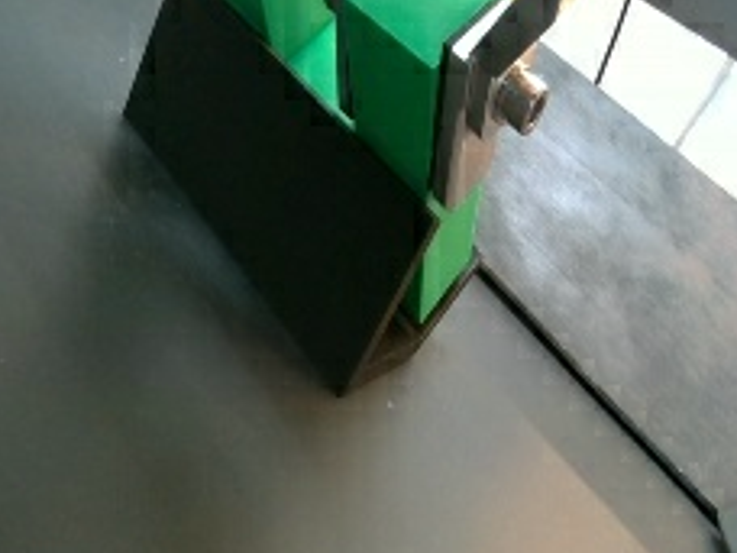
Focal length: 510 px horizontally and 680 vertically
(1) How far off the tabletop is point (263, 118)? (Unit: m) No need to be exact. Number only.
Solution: 0.03
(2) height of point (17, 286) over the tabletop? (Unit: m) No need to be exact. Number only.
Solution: 0.00
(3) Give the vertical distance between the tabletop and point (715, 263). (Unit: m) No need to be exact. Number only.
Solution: 0.10
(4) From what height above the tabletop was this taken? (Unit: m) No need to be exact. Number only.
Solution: 0.07
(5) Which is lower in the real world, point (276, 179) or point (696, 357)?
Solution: point (276, 179)
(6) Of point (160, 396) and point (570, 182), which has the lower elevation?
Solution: point (160, 396)
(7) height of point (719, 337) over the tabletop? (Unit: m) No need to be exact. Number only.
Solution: 0.07
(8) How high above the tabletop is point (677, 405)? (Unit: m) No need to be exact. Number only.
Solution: 0.03
